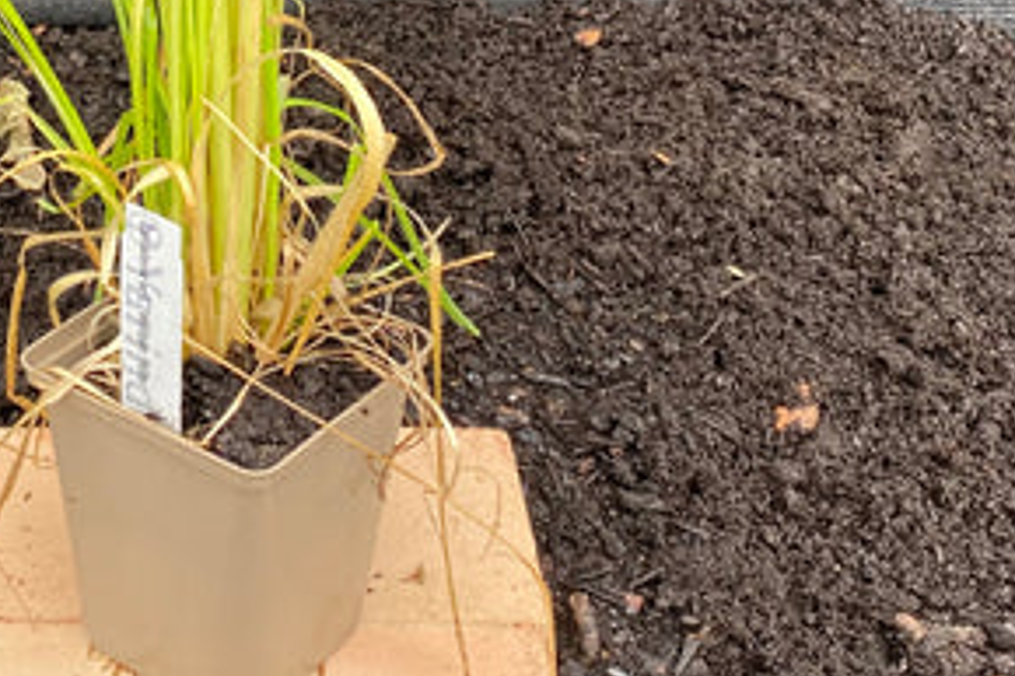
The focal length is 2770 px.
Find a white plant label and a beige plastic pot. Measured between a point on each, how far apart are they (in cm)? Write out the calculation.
White plant label: pixel (148, 313), depth ≈ 86.0 cm
Beige plastic pot: pixel (211, 534), depth ≈ 87.1 cm
Offset across the image ≈ 7.3 cm
Depth offset = 87.1 − 86.0 = 1.1 cm
Distance = √(offset across the image² + depth offset²) = √(7.3² + 1.1²) = 7.4 cm
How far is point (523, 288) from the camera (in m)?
1.157
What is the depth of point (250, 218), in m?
0.914
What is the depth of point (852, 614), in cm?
101.9
